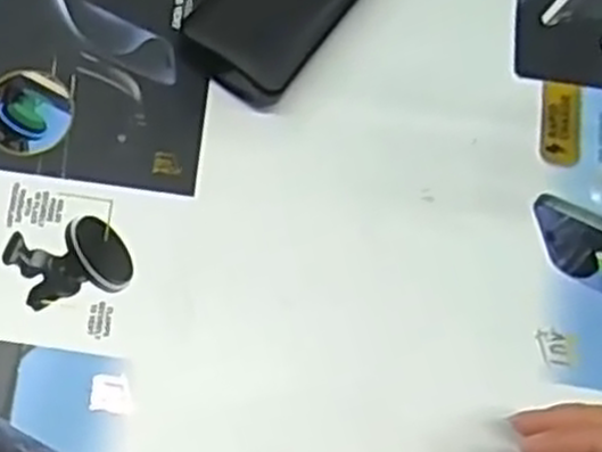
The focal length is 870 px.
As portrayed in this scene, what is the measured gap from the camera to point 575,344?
405 mm

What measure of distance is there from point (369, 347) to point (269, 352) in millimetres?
44

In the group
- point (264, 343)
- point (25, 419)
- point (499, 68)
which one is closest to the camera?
point (25, 419)

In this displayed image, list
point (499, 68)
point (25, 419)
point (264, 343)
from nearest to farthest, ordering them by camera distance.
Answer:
1. point (25, 419)
2. point (264, 343)
3. point (499, 68)

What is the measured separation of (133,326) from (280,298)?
66mm

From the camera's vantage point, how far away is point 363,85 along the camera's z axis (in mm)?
421

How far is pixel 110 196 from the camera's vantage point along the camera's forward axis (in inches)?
15.11

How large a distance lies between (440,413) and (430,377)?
16 millimetres

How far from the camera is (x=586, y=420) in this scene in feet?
1.15

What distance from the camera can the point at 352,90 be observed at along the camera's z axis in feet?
1.38

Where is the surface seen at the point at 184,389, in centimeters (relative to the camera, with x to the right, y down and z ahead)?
(-4.9, 6.9, 36.5)

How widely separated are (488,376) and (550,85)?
140 millimetres

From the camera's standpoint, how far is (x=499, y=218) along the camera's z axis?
0.42 m

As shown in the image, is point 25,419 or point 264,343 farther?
point 264,343

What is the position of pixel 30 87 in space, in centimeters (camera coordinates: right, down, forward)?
(-12.5, -6.5, 39.3)

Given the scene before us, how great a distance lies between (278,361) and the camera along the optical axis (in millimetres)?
382

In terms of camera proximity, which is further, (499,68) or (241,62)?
(499,68)

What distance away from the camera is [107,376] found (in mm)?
356

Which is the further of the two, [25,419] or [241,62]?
[241,62]

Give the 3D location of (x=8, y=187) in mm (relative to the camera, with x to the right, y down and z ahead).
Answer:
(-130, -18, 375)

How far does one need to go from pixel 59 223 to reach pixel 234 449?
123 millimetres

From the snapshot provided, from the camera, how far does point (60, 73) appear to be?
1.302 feet

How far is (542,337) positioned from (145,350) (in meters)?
0.17
